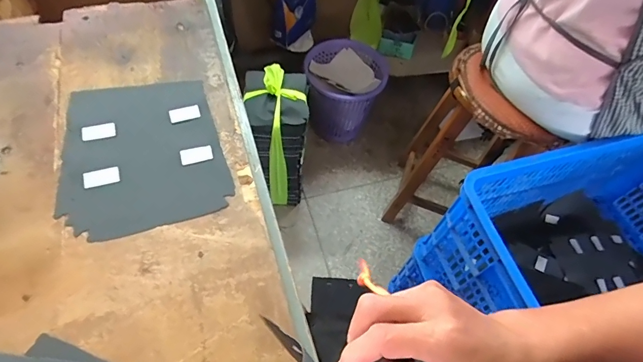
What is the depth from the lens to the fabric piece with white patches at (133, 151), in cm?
46.3
